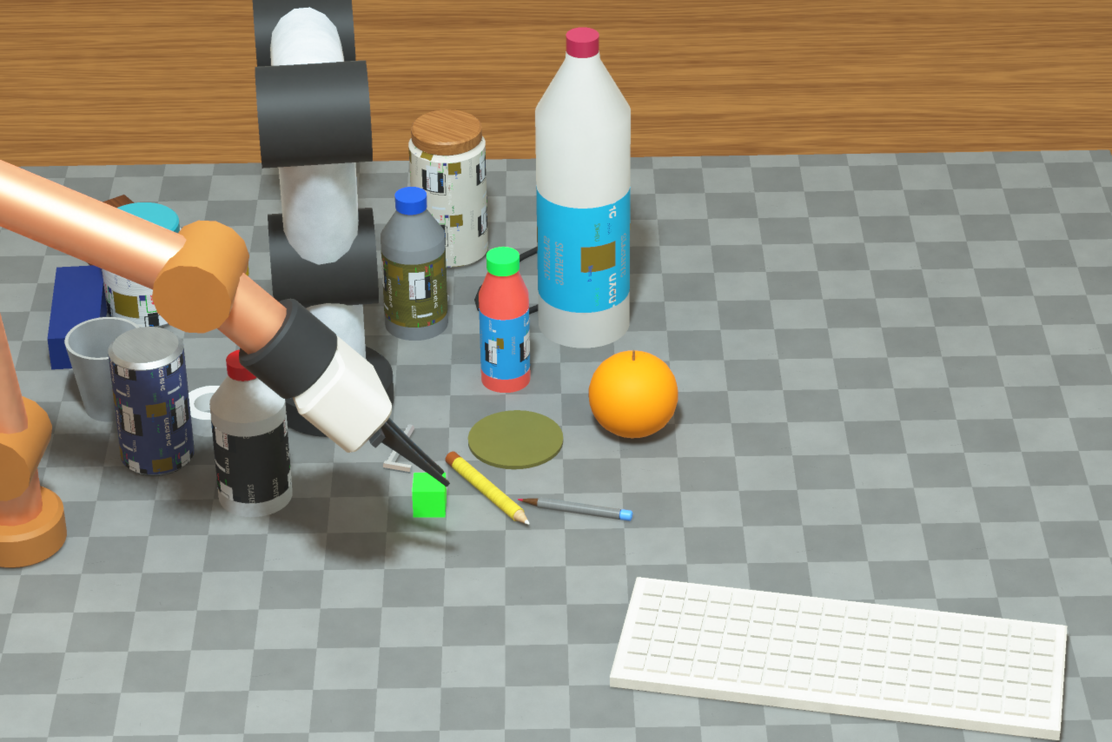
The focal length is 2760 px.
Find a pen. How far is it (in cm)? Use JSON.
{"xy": [579, 508], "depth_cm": 240.7}
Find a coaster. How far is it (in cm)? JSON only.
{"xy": [515, 440], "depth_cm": 249.8}
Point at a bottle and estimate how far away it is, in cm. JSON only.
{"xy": [583, 200], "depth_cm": 253.6}
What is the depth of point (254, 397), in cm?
235.8
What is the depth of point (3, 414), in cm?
228.8
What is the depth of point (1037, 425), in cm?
251.6
